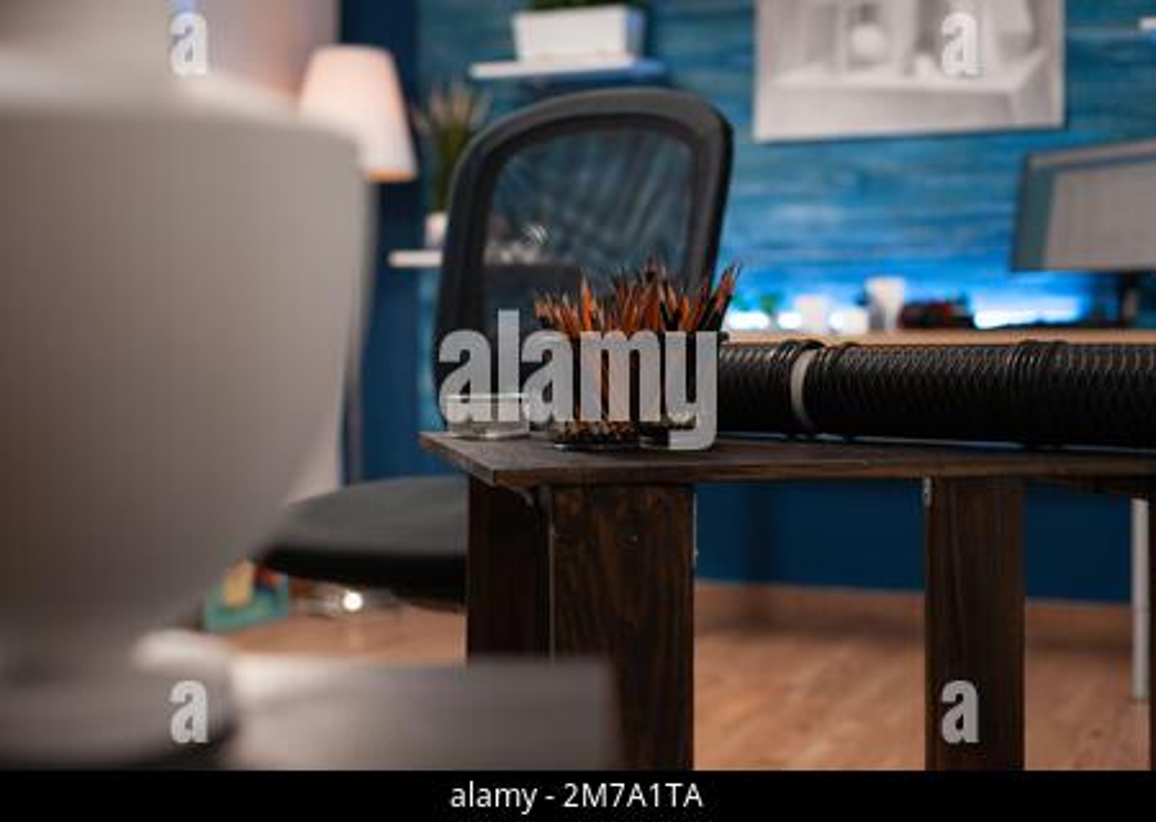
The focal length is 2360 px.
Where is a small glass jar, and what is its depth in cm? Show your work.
Pixel: (486, 414)
Edge pixels: (445, 414), (527, 417)
Size in the image = √((527 − 445)² + (417 − 414)²) = 82 px
Real size ≈ 9.0 cm
Distance = focal length × real size / size in the image = 2360 × 9.0 / 82 = 259.0 cm
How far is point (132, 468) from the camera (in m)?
1.363
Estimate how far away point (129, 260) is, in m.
1.351
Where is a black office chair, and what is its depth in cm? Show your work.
Pixel: (512, 255)
Edge pixels: (332, 579), (666, 91)
Size in the image = √((666 − 332)² + (579 − 91)²) = 591 px
Real size ≈ 86.0 cm
Distance = focal length × real size / size in the image = 2360 × 86.0 / 591 = 343.4 cm
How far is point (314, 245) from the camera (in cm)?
138.3
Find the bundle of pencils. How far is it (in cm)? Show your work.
Pixel: (630, 319)
Edge pixels: (553, 432), (733, 265)
Size in the image = √((733 − 553)² + (432 − 265)²) = 246 px
Real size ≈ 23.2 cm
Distance = focal length × real size / size in the image = 2360 × 23.2 / 246 = 222.6 cm
